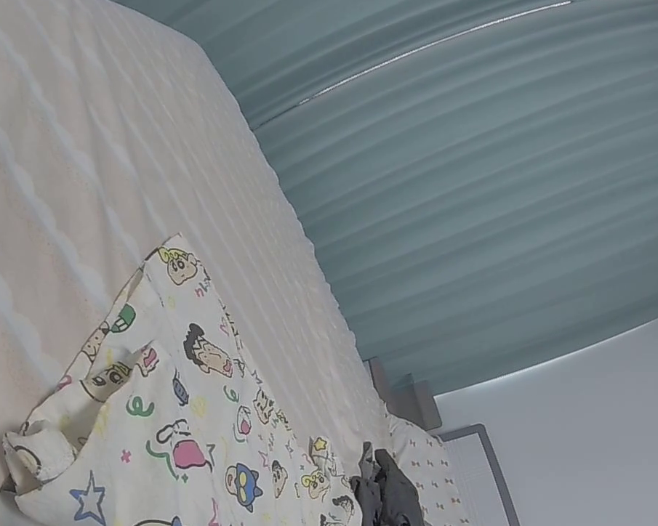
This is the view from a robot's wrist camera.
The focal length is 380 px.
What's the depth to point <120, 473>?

15.0 centimeters.

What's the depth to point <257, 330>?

51.2 centimeters.

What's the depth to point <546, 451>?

157.6 centimeters.

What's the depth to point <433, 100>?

149.5 centimeters.

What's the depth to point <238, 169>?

82.9 centimeters.

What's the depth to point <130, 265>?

28.6 centimeters.

